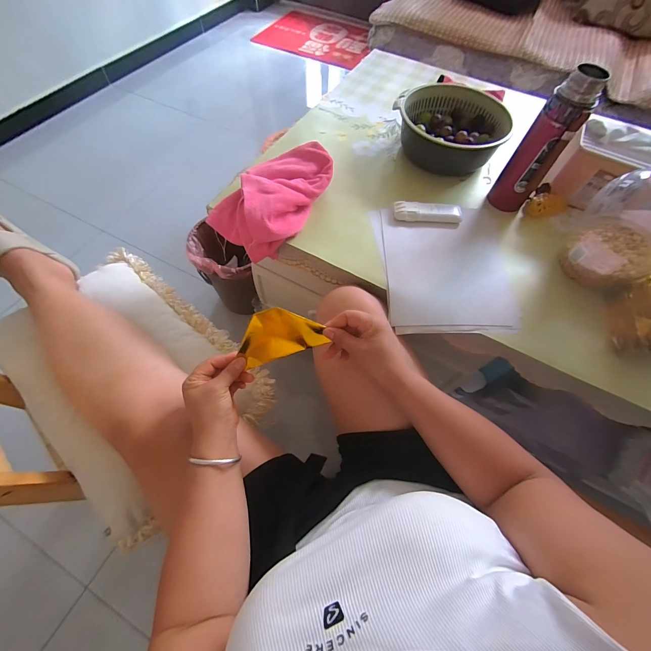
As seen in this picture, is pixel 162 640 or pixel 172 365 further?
pixel 172 365

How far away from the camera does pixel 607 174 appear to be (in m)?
0.537

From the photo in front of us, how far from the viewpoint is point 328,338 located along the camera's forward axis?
420 mm

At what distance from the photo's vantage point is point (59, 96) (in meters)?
1.705

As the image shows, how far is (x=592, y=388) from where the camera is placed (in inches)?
17.25

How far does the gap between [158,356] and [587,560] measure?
0.565m

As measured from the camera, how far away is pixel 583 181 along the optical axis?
1.859ft

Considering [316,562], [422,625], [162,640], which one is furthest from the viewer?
[162,640]

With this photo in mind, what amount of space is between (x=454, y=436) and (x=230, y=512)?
0.289 metres

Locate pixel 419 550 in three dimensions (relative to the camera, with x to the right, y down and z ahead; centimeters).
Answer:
(7.8, 18.7, 25.0)

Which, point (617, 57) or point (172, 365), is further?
point (617, 57)

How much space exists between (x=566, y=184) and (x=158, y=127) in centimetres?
191.8

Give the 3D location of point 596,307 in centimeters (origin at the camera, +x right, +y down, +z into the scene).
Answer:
(44.3, -3.0, 49.3)

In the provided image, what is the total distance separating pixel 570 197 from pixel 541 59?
816 mm

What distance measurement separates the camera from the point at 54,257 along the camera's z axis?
2.077 feet

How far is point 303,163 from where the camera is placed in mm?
557

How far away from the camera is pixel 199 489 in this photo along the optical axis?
368 millimetres

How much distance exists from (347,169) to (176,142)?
58.22 inches

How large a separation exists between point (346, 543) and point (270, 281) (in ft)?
1.895

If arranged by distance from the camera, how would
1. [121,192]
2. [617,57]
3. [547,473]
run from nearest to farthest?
[547,473] → [617,57] → [121,192]

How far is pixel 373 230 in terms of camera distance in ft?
1.821

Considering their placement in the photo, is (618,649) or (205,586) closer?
(618,649)

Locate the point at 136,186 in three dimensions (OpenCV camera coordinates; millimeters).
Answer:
(-907, -667, 1448)
